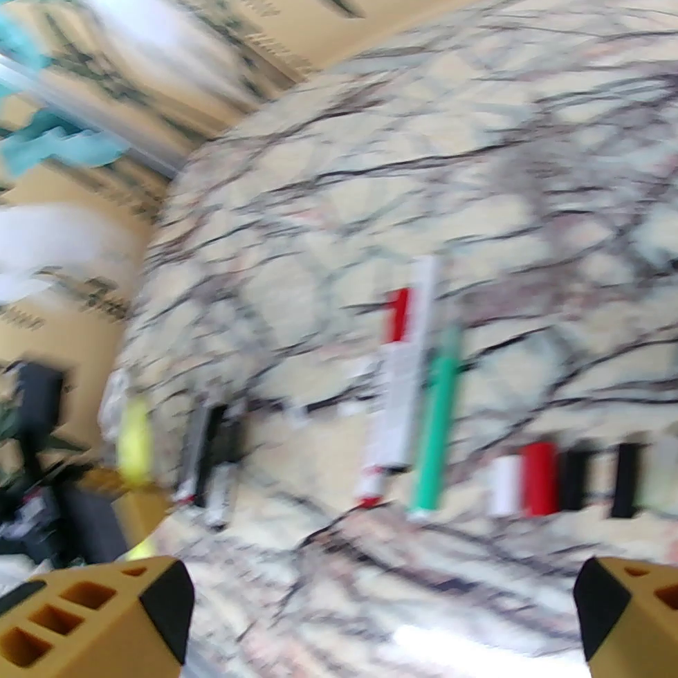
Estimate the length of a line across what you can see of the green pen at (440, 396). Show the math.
Actual size: about 12.2 cm
Endpoints: (423, 519), (452, 321)
Size in pixels = sqrt((452 - 423)^2 + (519 - 321)^2) = 200 px
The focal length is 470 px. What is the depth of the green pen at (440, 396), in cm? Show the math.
Depth = focal length * actual size / size in pixels = 470 * 12.2 / 200 = 28.7 cm
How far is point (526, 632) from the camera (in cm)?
19.9
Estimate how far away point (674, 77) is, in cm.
23.9
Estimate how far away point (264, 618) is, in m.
0.312
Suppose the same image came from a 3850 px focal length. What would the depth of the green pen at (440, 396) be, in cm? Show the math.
Depth = focal length * actual size / size in pixels = 3850 * 12.2 / 200 = 234.8 cm
